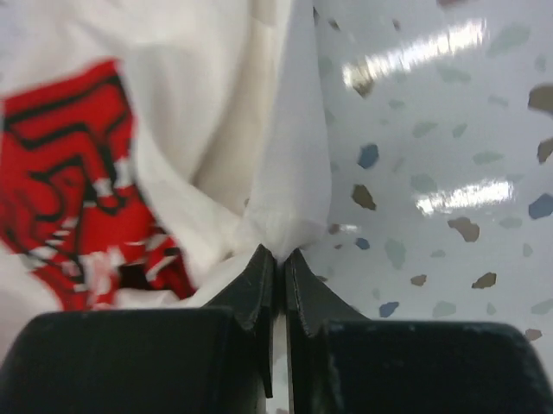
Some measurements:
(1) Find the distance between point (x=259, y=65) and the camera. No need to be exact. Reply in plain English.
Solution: I'd estimate 20 centimeters.
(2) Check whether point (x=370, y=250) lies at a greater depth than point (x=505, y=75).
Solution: Yes.
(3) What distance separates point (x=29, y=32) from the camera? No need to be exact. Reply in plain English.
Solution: It's 23 centimeters away.
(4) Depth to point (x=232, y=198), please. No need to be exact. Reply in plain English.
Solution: Around 23 centimeters.
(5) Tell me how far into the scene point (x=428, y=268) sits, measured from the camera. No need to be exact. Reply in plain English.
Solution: Estimated at 21 centimeters.
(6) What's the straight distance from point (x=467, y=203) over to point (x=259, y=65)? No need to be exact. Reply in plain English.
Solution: Roughly 15 centimeters in a straight line.
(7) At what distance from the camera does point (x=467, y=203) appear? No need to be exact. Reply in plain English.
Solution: Around 20 centimeters.
